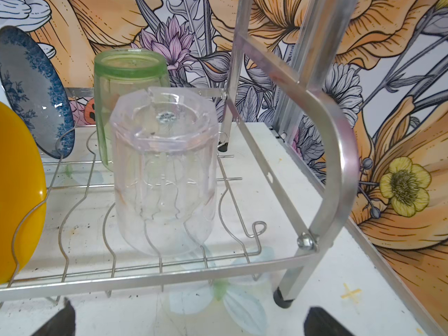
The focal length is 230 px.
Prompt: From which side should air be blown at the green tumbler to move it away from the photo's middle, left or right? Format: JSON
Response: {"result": "right"}

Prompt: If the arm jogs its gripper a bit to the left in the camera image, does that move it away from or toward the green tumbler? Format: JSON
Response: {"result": "toward"}

